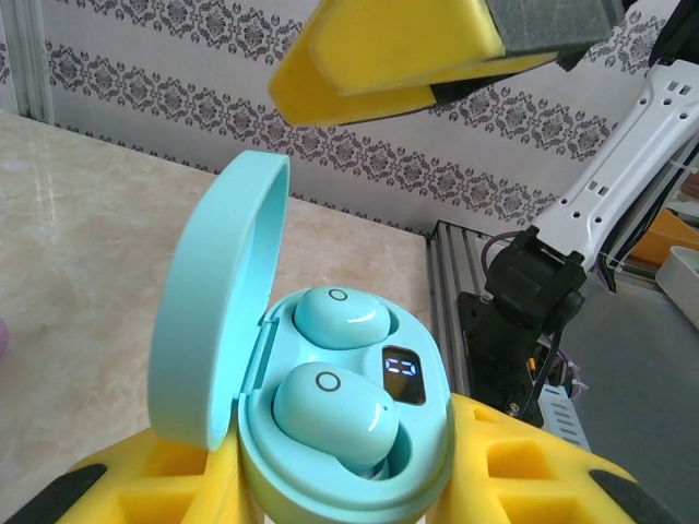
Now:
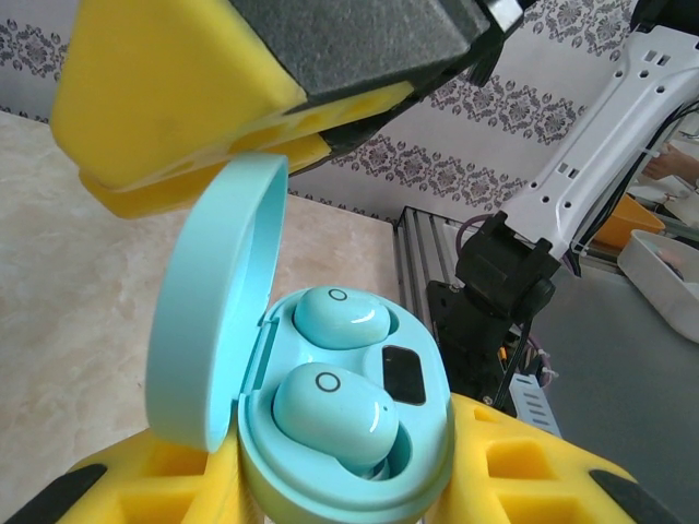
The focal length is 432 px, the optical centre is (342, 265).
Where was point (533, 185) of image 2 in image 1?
[563, 201]
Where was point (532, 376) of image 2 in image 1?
[561, 387]
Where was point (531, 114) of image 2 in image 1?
[564, 131]
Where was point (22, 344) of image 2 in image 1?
[92, 337]
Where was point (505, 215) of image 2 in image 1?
[536, 229]
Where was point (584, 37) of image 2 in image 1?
[618, 56]
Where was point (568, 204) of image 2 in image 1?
[598, 219]
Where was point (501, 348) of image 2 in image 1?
[530, 359]
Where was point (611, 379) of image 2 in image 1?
[643, 394]
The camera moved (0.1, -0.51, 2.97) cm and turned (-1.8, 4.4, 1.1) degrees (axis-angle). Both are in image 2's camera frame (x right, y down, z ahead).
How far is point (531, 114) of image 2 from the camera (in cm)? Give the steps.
Same point in image 1: (564, 131)
Lens distortion: small
Corrected for the turn = (564, 131) rotated by (1.8, -4.4, -1.1) degrees = (523, 117)
Parallax in x = 523 − 531 = -8 px, too small to triangulate
Estimated depth ≈ 64.3 cm
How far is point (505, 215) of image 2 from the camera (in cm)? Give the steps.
Same point in image 1: (536, 229)
Lens distortion: small
Corrected for the turn = (536, 229) rotated by (1.8, -4.4, -1.1) degrees = (497, 213)
Parallax in x = 497 − 505 = -8 px, too small to triangulate
Estimated depth ≈ 39.4 cm
